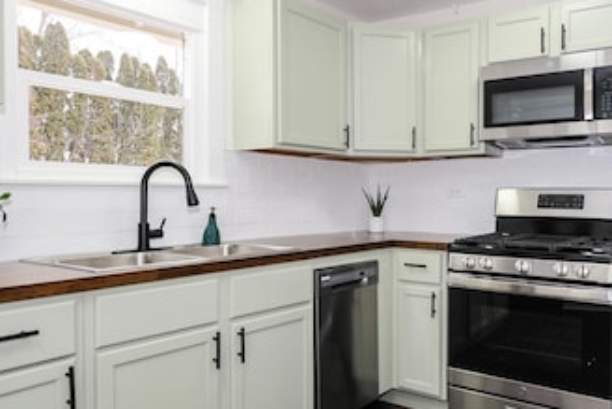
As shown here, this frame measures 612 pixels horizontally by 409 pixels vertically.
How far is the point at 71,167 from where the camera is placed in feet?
8.87

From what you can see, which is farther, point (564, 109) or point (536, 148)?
point (536, 148)

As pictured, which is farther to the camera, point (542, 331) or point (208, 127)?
point (208, 127)

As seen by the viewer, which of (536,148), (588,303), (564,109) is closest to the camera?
(588,303)

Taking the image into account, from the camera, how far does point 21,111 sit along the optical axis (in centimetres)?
253

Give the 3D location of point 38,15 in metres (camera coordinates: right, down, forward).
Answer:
(-1.05, -0.74, 2.68)

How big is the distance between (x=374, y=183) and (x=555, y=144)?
136 centimetres

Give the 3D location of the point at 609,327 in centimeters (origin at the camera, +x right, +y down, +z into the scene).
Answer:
(130, 53, 230)

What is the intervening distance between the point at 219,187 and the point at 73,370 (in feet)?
4.94

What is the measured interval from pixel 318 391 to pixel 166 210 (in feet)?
3.69

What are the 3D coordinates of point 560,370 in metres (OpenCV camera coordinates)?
(1.17, 0.76, 2.48)

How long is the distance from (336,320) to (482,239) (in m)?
0.86

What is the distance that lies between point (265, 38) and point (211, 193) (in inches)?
32.9

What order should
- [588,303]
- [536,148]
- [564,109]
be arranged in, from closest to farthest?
[588,303] → [564,109] → [536,148]

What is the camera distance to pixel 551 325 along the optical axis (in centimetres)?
251

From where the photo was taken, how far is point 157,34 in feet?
10.2

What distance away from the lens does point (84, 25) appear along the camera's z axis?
2.84m

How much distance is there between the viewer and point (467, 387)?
2792 mm

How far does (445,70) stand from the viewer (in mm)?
3372

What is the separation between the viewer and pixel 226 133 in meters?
3.27

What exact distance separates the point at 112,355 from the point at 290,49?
1.87 meters

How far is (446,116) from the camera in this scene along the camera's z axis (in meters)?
3.36
